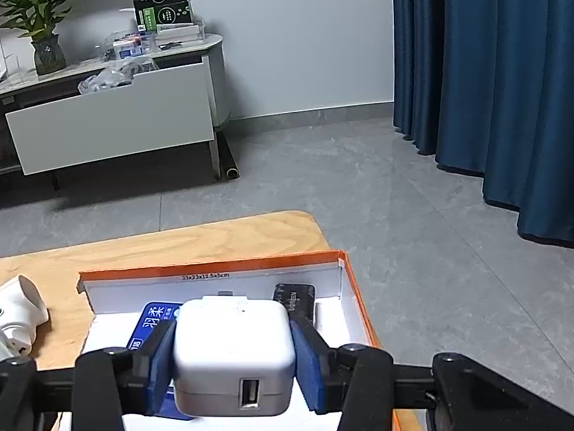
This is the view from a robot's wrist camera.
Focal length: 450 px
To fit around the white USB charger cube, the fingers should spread 32 millimetres.
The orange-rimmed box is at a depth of 376 millimetres.
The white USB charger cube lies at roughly 112 millimetres from the camera.
